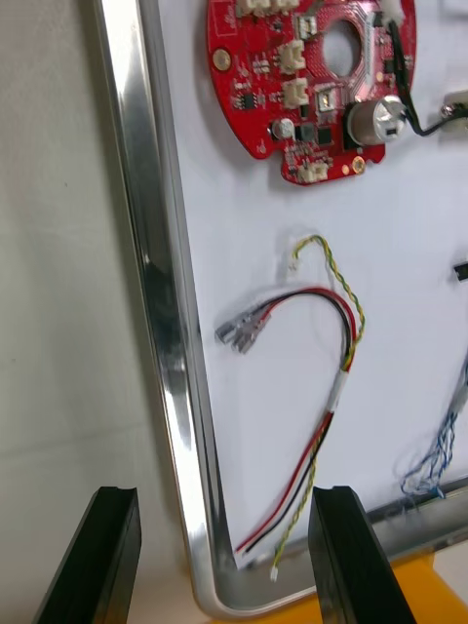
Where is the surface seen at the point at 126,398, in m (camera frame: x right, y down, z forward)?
(-0.046, 0.040, 0.177)

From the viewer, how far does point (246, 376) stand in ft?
0.626

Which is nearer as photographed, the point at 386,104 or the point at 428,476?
the point at 386,104

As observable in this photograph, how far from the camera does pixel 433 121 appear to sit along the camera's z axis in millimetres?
173

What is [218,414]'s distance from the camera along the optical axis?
0.194 m

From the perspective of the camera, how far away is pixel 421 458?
25.3 centimetres

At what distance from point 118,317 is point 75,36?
100mm

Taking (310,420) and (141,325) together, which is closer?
(141,325)

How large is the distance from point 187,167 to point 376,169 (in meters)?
0.087

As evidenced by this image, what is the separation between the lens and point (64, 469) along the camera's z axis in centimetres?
18.1

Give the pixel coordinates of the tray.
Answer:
[161,322]

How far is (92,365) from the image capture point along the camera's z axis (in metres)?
0.166

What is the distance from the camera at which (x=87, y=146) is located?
137 millimetres

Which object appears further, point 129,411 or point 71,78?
point 129,411

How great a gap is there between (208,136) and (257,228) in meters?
0.042

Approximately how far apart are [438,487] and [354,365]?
0.132 meters

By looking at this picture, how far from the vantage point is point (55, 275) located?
0.489 feet

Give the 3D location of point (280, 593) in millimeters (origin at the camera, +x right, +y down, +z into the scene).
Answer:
(31, 160, 215)
